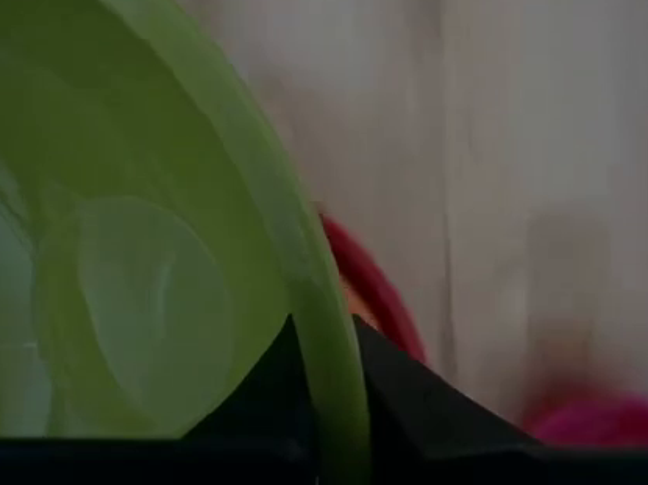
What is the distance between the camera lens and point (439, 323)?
339 millimetres

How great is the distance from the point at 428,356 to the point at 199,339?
24.4 centimetres

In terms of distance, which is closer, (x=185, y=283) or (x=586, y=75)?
(x=185, y=283)

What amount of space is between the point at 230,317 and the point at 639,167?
11.10 inches

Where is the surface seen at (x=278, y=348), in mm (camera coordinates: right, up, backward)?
(-8, -18, -85)

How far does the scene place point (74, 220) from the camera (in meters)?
0.129

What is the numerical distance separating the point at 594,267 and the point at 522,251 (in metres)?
0.044

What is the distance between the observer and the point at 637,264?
1.055 feet

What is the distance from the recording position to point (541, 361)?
0.340 m

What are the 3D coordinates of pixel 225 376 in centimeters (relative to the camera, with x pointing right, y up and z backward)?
(-2.6, -3.5, -12.8)

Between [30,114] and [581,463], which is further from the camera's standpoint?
[30,114]

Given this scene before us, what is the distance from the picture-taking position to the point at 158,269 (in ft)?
0.420

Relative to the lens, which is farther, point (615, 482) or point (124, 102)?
point (124, 102)

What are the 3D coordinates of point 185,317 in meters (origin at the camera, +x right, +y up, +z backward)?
(-0.036, -0.020, -0.128)

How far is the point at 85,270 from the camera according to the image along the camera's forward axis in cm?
13.1

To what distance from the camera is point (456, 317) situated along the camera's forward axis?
0.337 m

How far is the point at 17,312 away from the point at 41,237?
2.3 cm

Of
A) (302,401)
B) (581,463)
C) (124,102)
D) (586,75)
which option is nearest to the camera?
(581,463)

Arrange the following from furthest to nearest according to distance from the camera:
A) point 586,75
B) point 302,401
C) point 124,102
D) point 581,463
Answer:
point 586,75
point 124,102
point 302,401
point 581,463

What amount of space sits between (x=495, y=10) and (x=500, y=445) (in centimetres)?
29.0

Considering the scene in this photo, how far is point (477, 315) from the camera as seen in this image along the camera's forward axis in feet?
1.102

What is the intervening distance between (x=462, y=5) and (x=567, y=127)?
0.092 meters

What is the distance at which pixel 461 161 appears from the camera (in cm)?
31.3
